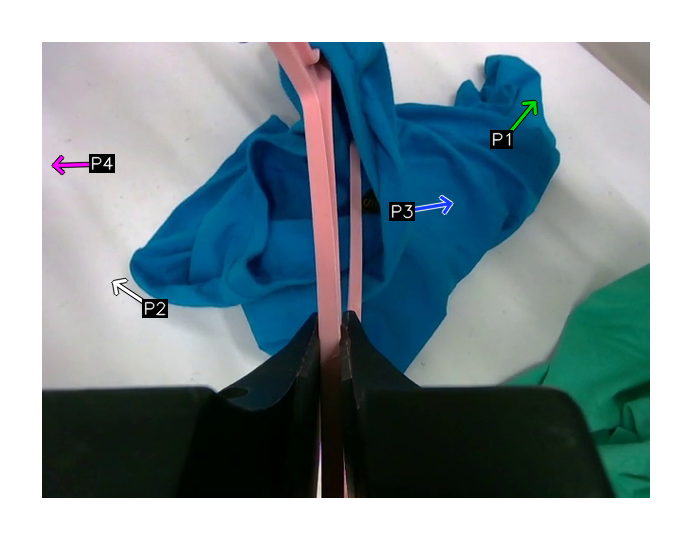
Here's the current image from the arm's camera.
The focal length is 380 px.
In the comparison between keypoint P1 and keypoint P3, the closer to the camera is keypoint P3.
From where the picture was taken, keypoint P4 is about 303 millimetres away.
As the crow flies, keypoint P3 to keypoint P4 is 327 millimetres.
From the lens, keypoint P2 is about 278 millimetres away.
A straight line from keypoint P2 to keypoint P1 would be 427 millimetres long.
